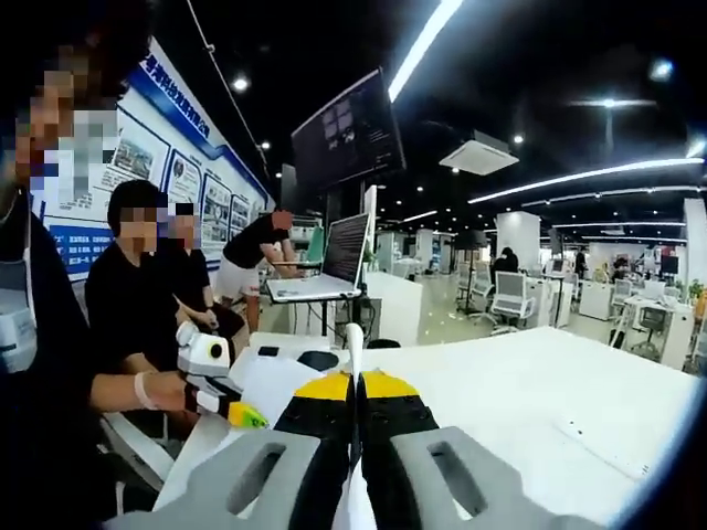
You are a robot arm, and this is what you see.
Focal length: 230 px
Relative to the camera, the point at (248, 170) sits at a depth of 362 cm.
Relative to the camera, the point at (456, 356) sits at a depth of 57 cm.
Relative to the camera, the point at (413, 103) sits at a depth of 220 cm.
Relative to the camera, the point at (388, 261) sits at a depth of 377 cm.
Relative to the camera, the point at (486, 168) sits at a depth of 298 cm.
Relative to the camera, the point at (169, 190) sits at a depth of 149 cm.
